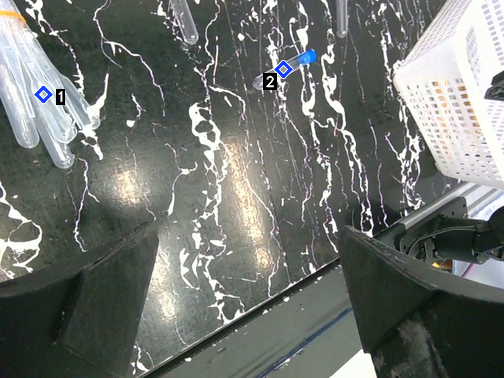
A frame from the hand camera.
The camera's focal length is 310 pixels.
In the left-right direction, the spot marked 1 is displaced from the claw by five inches left.
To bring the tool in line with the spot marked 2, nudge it right.
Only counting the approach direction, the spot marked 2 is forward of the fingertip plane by nine inches.
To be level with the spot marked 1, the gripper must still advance three inches.
